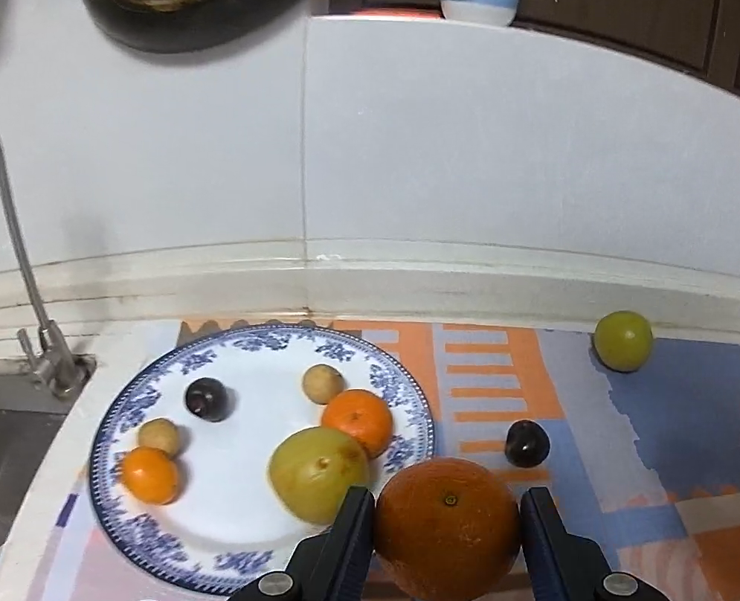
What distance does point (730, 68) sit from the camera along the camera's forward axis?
32.2 centimetres

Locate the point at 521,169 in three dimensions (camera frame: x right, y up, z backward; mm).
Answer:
(117, 109, -345)

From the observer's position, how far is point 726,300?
0.370 meters

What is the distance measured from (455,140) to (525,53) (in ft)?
0.295

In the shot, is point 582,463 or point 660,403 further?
point 660,403

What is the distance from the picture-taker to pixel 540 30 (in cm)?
33.7

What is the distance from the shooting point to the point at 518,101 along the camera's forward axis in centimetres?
31.7

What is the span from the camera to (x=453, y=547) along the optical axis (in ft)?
0.305

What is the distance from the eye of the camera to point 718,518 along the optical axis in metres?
0.196

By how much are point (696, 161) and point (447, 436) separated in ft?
1.072

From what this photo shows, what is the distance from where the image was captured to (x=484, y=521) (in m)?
0.097

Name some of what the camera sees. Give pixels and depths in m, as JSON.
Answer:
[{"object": "white tiled wall", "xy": [527, 175], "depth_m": 0.347}, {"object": "yellow-green fruit", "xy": [319, 473], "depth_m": 0.195}, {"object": "tap", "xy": [54, 351], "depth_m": 0.320}, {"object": "dark plum", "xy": [527, 443], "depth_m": 0.239}, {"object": "patterned mat", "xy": [676, 399], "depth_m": 0.294}, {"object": "green fruit", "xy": [622, 341], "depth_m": 0.308}]

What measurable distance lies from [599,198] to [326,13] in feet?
0.902

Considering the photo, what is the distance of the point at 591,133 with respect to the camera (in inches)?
12.73

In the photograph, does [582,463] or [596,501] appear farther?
[582,463]

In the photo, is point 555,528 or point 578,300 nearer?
point 555,528

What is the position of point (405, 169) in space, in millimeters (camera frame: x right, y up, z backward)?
(25, 104, -351)

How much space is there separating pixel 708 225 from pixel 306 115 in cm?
37.4
